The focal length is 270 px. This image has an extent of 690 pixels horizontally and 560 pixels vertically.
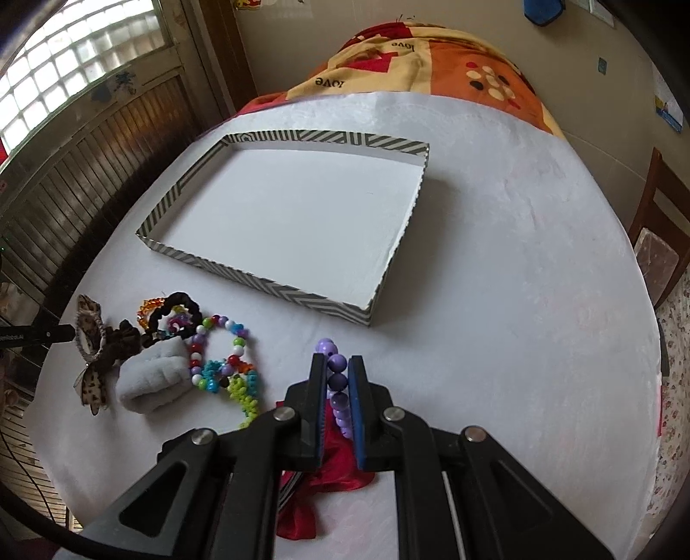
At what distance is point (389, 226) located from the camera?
0.844 ft

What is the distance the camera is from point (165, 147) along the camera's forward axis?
500mm

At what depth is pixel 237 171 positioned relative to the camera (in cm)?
35.9

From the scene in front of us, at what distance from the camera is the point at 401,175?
0.294 metres

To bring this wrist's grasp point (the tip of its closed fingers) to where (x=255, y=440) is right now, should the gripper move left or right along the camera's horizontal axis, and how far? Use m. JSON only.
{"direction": "left", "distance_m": 0.022}

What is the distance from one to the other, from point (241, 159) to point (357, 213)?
0.243 m

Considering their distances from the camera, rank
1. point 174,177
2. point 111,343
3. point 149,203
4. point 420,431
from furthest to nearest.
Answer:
1. point 174,177
2. point 149,203
3. point 111,343
4. point 420,431

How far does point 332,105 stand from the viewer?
352 millimetres

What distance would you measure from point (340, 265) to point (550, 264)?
0.225 m

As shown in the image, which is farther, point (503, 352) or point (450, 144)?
point (450, 144)

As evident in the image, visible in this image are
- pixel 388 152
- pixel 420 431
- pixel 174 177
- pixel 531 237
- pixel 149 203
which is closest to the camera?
pixel 420 431

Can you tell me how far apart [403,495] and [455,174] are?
1.135ft

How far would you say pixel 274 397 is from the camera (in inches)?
7.26

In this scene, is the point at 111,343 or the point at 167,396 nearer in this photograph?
the point at 167,396

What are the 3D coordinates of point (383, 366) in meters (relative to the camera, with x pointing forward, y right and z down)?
(0.187, 0.037, 0.053)

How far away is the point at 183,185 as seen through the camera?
328 millimetres

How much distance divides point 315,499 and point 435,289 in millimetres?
191

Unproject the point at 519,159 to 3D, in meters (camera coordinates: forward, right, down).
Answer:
(0.270, 0.265, -0.191)

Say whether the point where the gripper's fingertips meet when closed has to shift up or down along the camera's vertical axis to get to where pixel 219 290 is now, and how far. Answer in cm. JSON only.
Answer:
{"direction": "up", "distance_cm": 4.1}

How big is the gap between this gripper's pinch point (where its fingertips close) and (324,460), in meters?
0.068

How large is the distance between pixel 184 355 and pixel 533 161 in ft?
1.589

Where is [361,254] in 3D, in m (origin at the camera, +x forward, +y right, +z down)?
(0.242, 0.026, -0.037)

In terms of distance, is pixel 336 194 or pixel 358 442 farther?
pixel 336 194

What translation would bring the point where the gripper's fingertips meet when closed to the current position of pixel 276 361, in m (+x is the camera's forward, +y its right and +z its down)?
(0.071, -0.046, 0.016)

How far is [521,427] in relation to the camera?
0.467ft

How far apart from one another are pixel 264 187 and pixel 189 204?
4.95 inches

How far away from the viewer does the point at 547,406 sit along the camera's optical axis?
14.5 centimetres
